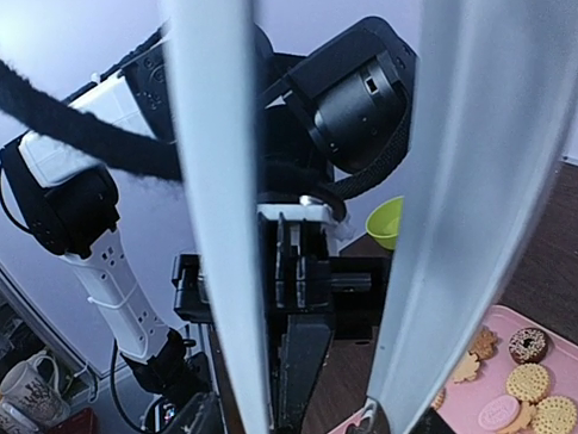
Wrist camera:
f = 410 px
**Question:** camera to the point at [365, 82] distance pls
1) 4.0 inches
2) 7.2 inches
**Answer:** 2

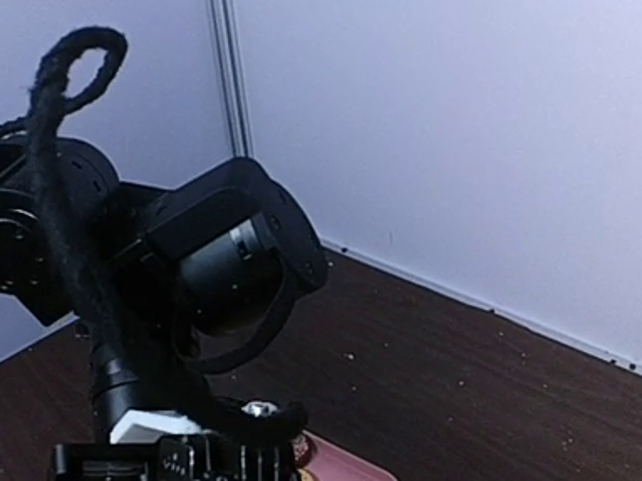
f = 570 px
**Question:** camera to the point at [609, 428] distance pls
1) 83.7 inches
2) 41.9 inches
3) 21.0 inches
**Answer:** 3

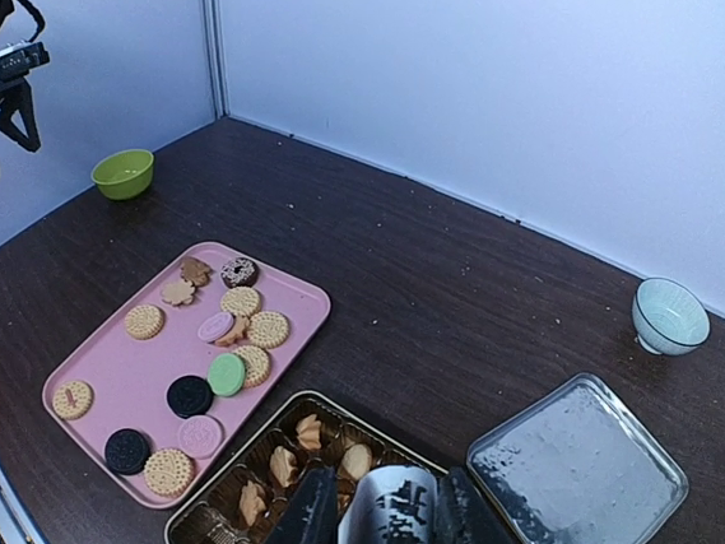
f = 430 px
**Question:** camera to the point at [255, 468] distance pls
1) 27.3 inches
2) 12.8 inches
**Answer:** 2

